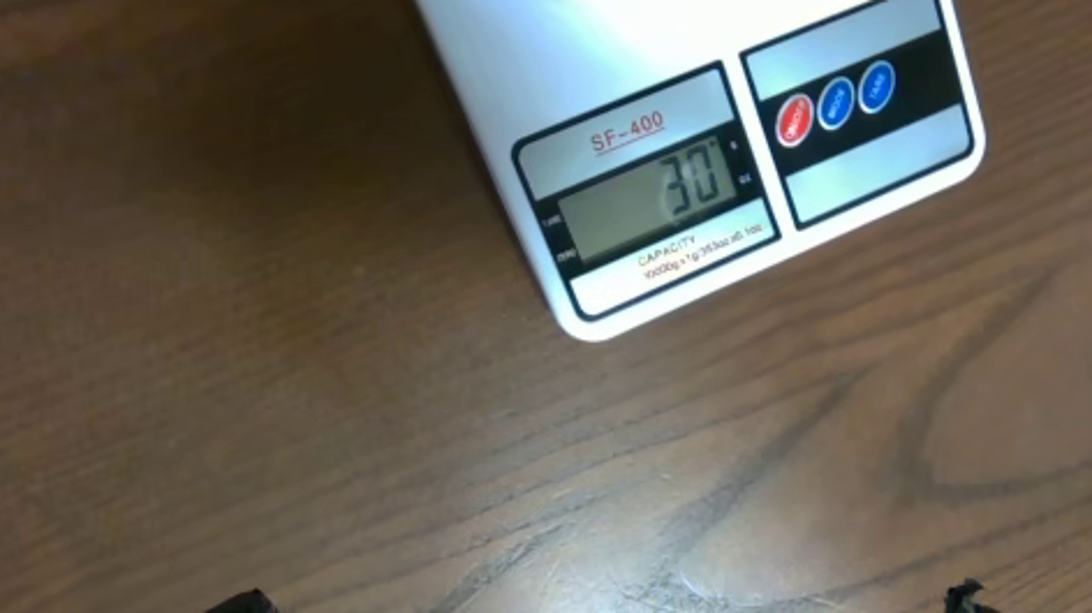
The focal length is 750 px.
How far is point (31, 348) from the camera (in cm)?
21.0
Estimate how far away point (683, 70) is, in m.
0.21
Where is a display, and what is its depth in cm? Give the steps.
Pixel: (672, 188)
Edges: (571, 230), (727, 168)
Span in pixels = √((727 − 571)² + (230 − 168)²) = 168 px
Physical span ≈ 5.1 cm
Distance from the camera = focal length × physical span / span in pixels = 750 × 5.1 / 168 = 22.8 cm
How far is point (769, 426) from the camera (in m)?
0.25
